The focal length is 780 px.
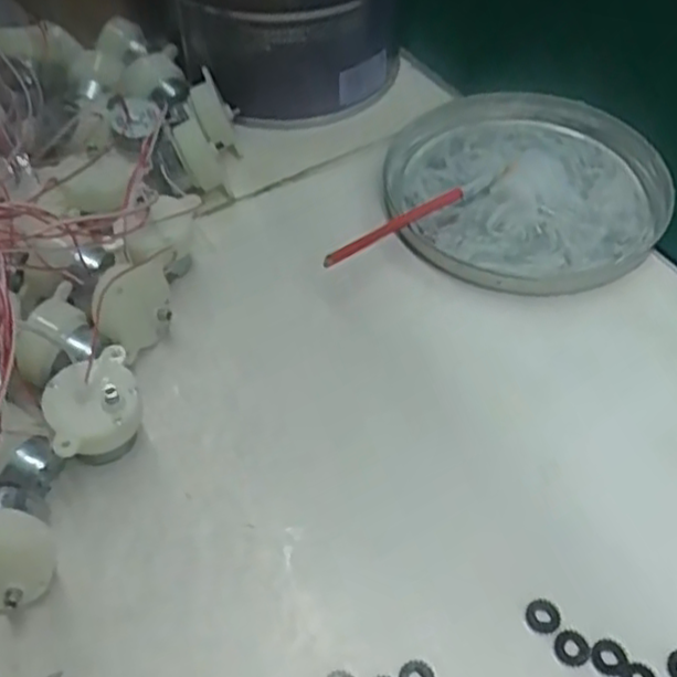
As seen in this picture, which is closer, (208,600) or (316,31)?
(208,600)

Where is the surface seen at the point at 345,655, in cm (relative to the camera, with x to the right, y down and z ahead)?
(0.2, 9.6, 23.8)

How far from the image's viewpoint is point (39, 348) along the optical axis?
0.901 ft

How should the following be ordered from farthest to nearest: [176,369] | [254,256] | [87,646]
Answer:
[254,256] > [176,369] > [87,646]

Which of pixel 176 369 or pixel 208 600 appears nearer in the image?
pixel 208 600

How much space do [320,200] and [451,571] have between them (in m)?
0.192

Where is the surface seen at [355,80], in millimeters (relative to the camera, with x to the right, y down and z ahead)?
(9, -135, 403)

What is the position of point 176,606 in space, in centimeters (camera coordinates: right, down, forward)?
(-5.1, 8.4, 24.7)

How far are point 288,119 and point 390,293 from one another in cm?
13.0

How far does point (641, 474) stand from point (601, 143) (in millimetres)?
197

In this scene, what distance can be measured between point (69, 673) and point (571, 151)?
0.324 m

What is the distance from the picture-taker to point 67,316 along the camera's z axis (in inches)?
11.39

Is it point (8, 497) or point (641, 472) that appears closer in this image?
point (8, 497)

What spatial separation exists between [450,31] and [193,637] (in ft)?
1.313

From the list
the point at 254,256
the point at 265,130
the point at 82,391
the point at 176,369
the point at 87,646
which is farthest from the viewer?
the point at 265,130

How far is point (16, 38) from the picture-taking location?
378mm

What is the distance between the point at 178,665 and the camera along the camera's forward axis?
0.777ft

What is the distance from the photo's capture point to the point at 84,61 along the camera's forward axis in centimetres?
40.5

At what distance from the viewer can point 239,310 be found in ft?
1.075

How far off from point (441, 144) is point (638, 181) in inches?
3.90

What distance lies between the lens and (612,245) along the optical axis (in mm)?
353

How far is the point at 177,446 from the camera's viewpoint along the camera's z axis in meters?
0.284

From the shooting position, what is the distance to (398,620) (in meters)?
0.244
